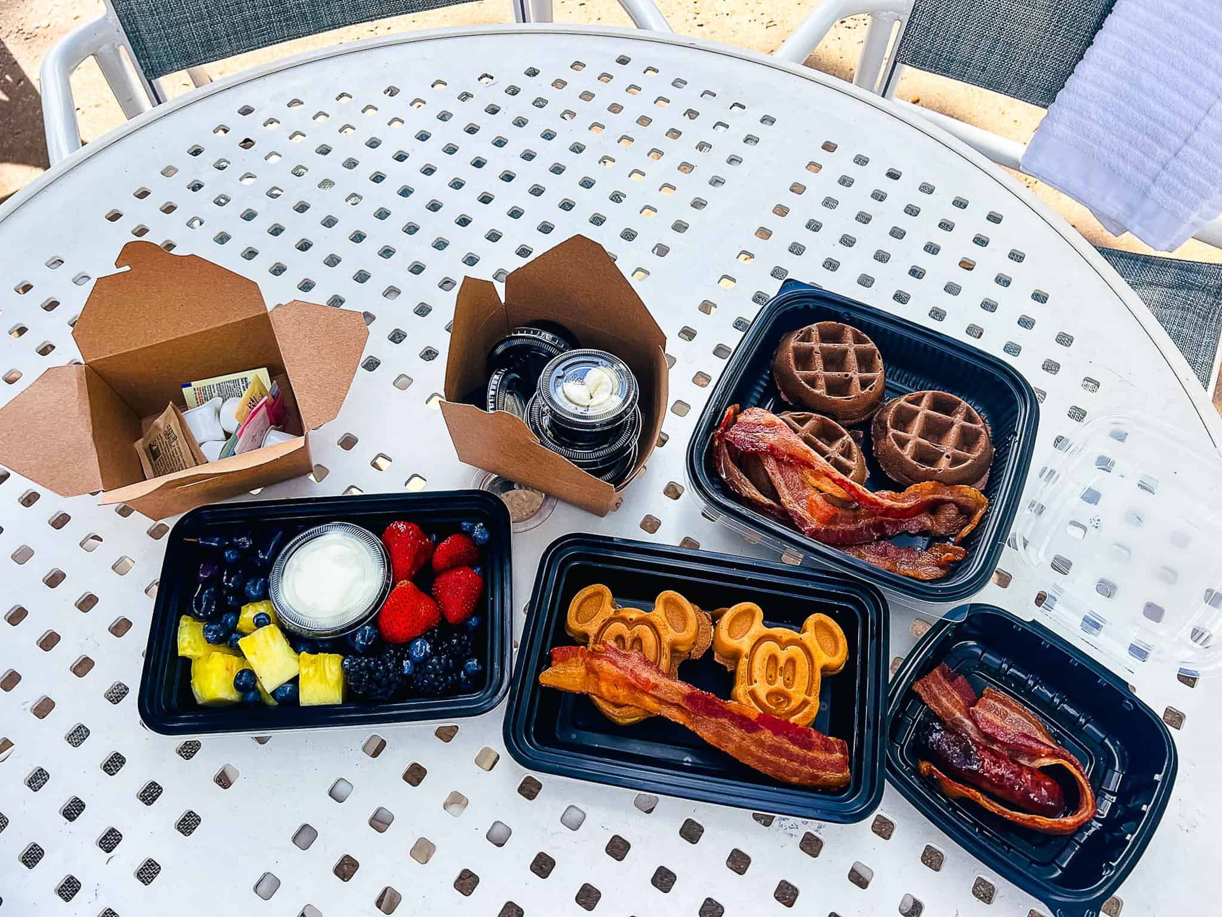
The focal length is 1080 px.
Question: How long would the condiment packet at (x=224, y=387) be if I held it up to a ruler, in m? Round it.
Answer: 0.06 metres

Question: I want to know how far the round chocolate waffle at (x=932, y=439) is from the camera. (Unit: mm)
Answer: 718 millimetres

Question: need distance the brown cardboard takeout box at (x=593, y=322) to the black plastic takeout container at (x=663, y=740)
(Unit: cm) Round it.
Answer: 27 centimetres

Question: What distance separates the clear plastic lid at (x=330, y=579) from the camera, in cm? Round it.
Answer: 64 centimetres

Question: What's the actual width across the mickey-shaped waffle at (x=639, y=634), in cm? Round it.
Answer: 9 centimetres

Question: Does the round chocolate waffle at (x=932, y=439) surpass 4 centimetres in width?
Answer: Yes

